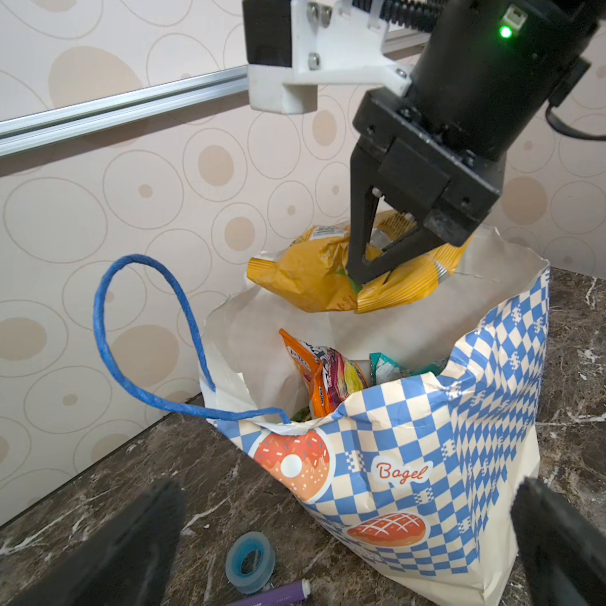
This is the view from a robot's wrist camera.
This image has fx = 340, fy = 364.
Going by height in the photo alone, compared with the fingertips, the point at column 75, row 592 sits lower.
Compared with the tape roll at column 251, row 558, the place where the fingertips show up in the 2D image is higher.
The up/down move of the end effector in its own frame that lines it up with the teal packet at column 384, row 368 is 0.199 m down.
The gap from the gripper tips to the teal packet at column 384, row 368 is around 0.377 m.
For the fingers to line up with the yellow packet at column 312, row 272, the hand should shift 0.025 m left.
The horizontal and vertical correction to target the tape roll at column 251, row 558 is 0.109 m left and 0.324 m down.
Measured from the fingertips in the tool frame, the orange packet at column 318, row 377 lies 0.033 m left, 0.149 m down and 0.234 m forward.
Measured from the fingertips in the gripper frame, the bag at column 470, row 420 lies 0.081 m right, 0.079 m down and 0.105 m forward.
